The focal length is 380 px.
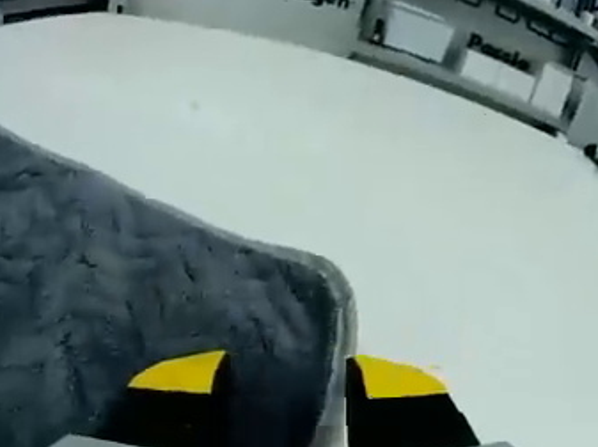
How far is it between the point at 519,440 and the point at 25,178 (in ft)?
0.919

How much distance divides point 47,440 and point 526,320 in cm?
23.1

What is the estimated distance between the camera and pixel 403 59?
5.929 feet

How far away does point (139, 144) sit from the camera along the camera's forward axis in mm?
251

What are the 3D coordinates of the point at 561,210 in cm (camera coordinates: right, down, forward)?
(29.7, -0.7, 35.0)

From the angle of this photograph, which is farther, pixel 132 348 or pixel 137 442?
pixel 132 348

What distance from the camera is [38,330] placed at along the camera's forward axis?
110mm

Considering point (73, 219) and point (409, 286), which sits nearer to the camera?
point (73, 219)

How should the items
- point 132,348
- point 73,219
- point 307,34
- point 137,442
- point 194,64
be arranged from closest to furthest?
point 137,442 → point 132,348 → point 73,219 → point 194,64 → point 307,34

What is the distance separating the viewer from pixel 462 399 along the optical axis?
0.447 feet

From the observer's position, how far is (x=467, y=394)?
0.139m

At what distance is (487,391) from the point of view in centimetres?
14.1

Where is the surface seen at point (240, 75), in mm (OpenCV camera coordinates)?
(-79, -201, 480)

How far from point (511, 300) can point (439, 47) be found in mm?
2073

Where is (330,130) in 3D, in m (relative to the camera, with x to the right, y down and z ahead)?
(0.032, -0.092, 0.365)

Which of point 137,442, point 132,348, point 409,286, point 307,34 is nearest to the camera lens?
point 137,442

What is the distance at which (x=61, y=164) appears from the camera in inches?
7.79

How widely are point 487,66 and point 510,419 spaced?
212.4cm

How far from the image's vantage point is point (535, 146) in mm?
595

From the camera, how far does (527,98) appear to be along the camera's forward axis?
1.801 meters

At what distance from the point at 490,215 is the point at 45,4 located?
100.62 inches

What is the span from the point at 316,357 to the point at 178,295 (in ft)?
0.199

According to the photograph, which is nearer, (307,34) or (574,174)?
(574,174)
